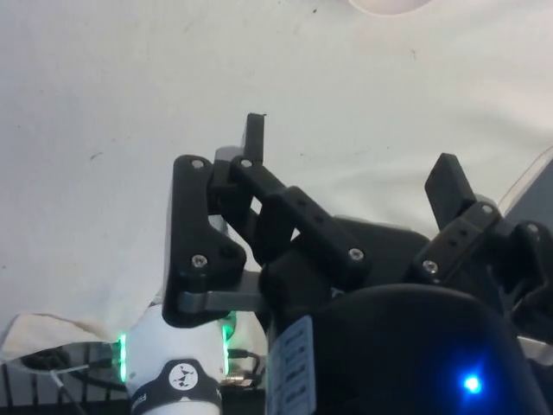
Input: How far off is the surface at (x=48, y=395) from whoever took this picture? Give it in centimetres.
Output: 92.0 cm.
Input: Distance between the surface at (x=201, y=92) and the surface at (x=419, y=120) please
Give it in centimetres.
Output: 25.8 cm.
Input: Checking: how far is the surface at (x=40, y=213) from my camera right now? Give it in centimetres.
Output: 61.5 cm.
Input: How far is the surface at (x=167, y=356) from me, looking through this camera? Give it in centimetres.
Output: 71.8 cm.
